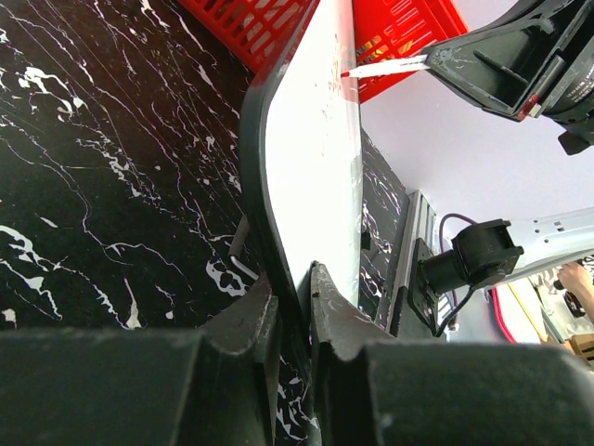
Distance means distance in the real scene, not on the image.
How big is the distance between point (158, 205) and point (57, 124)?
0.088m

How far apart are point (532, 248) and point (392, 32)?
35.5 cm

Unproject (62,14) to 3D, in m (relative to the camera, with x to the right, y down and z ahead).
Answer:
(-0.199, -0.179, 0.302)

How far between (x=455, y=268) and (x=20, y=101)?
56.9cm

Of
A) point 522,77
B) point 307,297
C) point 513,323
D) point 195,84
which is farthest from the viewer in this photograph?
point 513,323

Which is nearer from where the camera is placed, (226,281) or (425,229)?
(226,281)

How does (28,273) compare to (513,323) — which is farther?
(513,323)

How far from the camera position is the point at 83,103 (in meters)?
0.277

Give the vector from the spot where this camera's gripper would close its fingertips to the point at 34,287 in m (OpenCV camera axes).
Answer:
(-0.145, 0.015, 0.050)

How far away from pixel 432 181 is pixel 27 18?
2.512 feet

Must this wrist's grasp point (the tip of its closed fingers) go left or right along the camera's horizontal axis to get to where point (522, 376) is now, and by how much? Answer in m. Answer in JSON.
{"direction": "right", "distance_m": 0.022}

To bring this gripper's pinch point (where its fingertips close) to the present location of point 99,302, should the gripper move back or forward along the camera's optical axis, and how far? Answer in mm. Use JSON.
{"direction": "forward", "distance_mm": 72}

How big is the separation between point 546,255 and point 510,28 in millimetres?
376

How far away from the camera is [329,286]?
11.8cm

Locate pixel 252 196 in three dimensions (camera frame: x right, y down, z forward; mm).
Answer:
(-11, -8, 92)

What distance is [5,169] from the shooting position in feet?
0.706

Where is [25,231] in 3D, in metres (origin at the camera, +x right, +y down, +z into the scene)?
(-0.159, 0.003, 0.208)

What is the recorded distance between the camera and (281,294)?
0.107m

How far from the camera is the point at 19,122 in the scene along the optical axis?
235 mm

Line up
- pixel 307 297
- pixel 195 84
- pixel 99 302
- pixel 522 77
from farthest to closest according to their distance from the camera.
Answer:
pixel 195 84 > pixel 522 77 > pixel 99 302 > pixel 307 297

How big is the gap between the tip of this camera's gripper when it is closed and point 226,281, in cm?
16.8

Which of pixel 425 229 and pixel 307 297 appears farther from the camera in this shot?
pixel 425 229

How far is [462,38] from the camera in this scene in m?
0.264

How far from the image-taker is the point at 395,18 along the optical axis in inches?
16.98

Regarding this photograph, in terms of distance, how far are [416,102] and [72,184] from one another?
0.676 m

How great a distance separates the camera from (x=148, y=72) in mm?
349

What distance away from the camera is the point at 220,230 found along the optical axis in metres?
0.325
